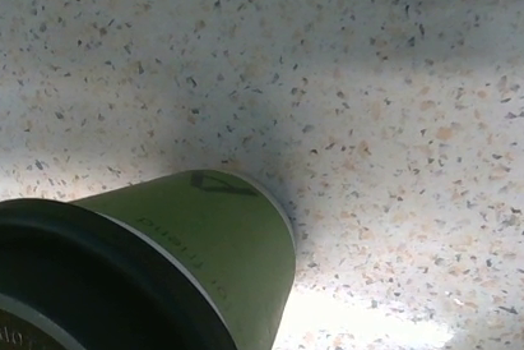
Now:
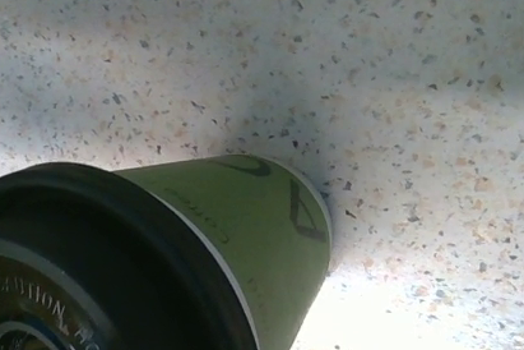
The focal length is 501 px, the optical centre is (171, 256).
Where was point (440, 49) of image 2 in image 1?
[315, 118]
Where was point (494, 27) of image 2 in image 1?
[355, 100]
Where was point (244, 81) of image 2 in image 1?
[152, 147]
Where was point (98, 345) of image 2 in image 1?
moved
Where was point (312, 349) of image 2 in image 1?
out of view
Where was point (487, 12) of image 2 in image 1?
[348, 88]
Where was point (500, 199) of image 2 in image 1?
[379, 243]
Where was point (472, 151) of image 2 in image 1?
[351, 203]
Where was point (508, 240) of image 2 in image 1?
[390, 278]
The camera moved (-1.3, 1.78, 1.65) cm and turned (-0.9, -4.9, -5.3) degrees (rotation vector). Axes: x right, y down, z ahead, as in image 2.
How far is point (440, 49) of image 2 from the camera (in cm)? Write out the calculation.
In image 1: (315, 118)
Lens distortion: small
Corrected for the turn = (315, 118) rotated by (0.9, 4.9, 5.3) degrees = (376, 122)
Shift in y = 122 − 49 = 73 px
Pixels from centre = 122 − 256 = -134 px
Depth = (focal length × move down − pixels from centre × move ahead) / shift = (501 × 1.78 − (-134) × 1.65) / 73 = (891.78 − (-221.1)) / 73 = 1112.88 / 73 = 15.2 cm
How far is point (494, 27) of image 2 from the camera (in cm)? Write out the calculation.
In image 1: (355, 100)
Lens distortion: small
Corrected for the turn = (355, 100) rotated by (0.9, 4.9, 5.3) degrees = (421, 106)
Shift in y = 106 − 27 = 79 px
Pixels from centre = 106 − 256 = -150 px
Depth = (focal length × move down − pixels from centre × move ahead) / shift = (501 × 1.78 − (-150) × 1.65) / 79 = (891.78 − (-247.5)) / 79 = 1139.28 / 79 = 14.4 cm
